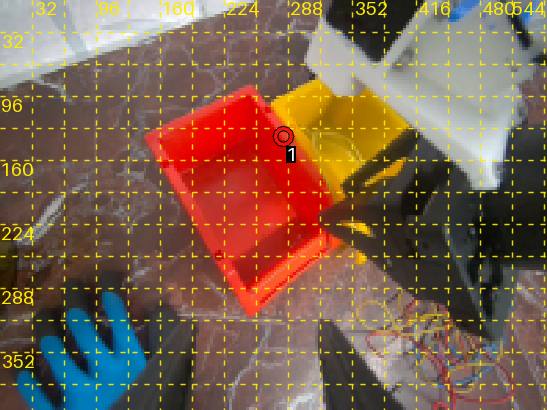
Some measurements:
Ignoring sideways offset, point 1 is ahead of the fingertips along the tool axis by 16.6 cm.
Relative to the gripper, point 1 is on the right.
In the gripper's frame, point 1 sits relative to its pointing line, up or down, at 4.0 cm up.
